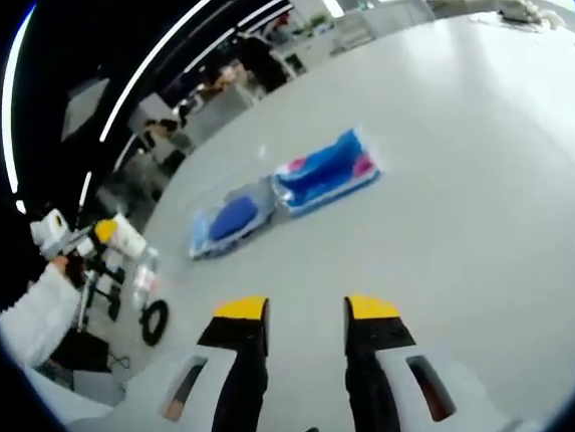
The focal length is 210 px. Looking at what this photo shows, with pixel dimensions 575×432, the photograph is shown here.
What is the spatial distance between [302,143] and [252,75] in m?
2.580

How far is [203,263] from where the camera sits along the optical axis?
1.125ft

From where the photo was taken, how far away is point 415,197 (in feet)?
0.606

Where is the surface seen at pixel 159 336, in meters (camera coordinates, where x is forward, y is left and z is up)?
(0.293, 0.240, -0.224)

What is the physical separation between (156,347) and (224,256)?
0.798 ft

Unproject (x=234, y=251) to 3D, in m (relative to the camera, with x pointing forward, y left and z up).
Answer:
(0.310, 0.080, -0.054)

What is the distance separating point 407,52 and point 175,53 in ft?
16.460

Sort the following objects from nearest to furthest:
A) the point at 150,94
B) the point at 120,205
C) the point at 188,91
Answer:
the point at 188,91 < the point at 150,94 < the point at 120,205

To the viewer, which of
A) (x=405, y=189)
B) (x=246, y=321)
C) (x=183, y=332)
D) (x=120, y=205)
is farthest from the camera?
(x=120, y=205)

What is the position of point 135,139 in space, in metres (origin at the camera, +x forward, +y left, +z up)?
(3.588, 3.388, 1.609)

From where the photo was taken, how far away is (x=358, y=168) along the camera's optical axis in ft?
0.815

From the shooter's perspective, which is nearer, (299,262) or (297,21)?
(299,262)

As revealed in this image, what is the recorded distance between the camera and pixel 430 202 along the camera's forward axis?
0.171m

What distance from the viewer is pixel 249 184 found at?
0.378 metres

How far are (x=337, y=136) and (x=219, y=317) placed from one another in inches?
12.76

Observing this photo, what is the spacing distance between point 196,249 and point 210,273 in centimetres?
7.2

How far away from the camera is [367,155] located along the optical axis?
0.246 m

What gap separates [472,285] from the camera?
0.358 feet

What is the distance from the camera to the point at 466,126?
181mm

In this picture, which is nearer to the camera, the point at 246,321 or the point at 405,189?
the point at 246,321

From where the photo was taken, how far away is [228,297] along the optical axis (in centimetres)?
25.9

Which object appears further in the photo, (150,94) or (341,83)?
(150,94)

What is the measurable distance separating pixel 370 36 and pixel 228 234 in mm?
3245
